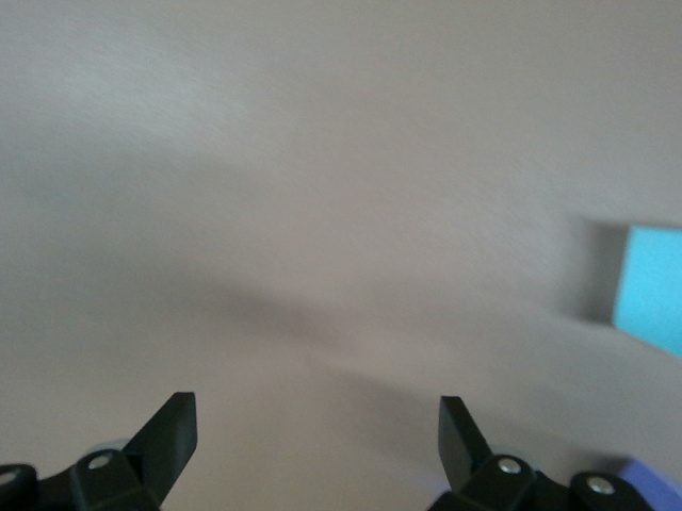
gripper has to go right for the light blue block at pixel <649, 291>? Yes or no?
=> Yes
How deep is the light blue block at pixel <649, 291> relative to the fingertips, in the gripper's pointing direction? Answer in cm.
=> 6.1 centimetres
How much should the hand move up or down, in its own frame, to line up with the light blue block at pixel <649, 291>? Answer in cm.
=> Up: 4.0 centimetres
